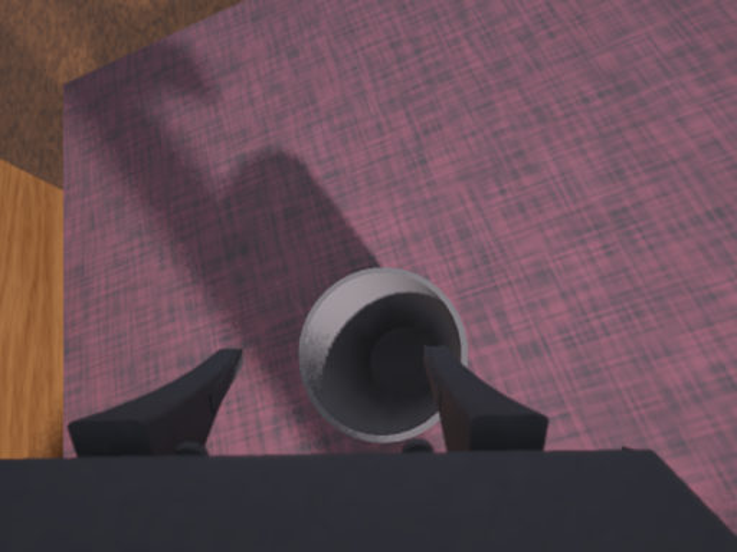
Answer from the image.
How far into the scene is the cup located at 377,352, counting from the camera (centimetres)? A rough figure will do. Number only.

29

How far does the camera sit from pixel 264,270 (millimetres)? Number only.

339

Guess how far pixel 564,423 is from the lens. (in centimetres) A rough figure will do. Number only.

25

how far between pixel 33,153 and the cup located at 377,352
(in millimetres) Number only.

1794

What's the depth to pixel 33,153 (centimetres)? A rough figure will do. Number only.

142

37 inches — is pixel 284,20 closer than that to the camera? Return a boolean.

true

